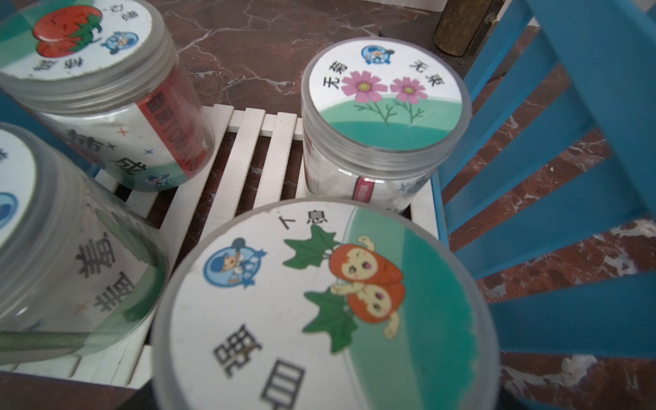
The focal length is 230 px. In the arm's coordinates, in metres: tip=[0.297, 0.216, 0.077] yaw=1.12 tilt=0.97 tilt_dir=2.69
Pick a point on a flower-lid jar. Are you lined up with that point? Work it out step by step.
Flower-lid jar: at (384, 95)
Spot straight below the gripper: (320, 341)
Offset right in the image ≈ 0.029 m
Offset up in the image ≈ 0.098 m
Image right, in the arm's axes = (cos(yaw), sin(yaw)) = (cos(1.12), sin(1.12)) = (0.436, 0.900)
Image up, in the arm's axes = (-sin(yaw), cos(yaw)) = (-0.900, 0.436)
Move = offset right × image right + offset up × image up = 0.029 × (0.436, 0.900) + 0.098 × (-0.900, 0.436) = (-0.076, 0.069) m
Target = tip + move = (0.297, 0.216) + (-0.076, 0.069) = (0.221, 0.285) m
Length of the move = √((-0.076)² + 0.069²) = 0.103 m
Lined up (within 0.02 m)? 0.103 ≥ 0.02, so no
